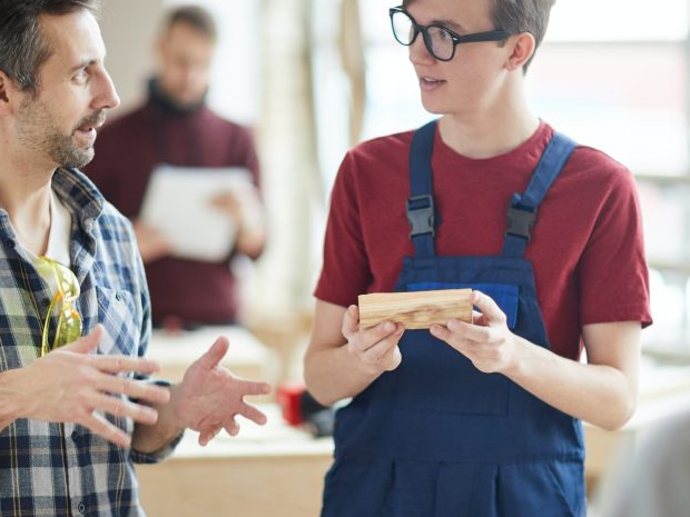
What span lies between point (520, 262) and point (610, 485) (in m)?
1.58

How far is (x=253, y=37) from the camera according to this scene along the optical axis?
7472mm

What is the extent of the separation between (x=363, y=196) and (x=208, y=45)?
2.96 metres

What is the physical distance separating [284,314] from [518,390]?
15.1 ft

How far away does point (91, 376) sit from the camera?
6.74ft

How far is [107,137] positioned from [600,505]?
7.89 feet

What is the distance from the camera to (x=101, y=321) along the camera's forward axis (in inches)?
98.4

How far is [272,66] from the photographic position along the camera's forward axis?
7.42 metres

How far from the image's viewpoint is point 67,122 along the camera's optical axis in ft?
8.06

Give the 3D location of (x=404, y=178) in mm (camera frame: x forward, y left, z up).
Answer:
(2548, -114, 153)

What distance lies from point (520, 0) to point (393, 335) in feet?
2.19

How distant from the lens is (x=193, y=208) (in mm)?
5294

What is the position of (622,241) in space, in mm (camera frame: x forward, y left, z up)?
(2449, -509, 30)

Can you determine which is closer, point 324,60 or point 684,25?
point 684,25

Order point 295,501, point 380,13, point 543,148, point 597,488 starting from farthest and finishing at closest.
point 380,13
point 597,488
point 295,501
point 543,148

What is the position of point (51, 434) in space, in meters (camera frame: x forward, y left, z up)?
(2.37, 0.52, -0.31)

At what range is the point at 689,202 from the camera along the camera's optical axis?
572 centimetres

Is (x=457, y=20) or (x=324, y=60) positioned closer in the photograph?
(x=457, y=20)

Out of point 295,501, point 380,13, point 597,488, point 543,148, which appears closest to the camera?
point 543,148

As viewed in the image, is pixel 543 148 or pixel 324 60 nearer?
pixel 543 148

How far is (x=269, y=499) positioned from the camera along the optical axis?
3444 millimetres

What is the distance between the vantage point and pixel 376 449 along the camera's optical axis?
2516 millimetres

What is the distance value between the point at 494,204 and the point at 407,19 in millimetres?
382
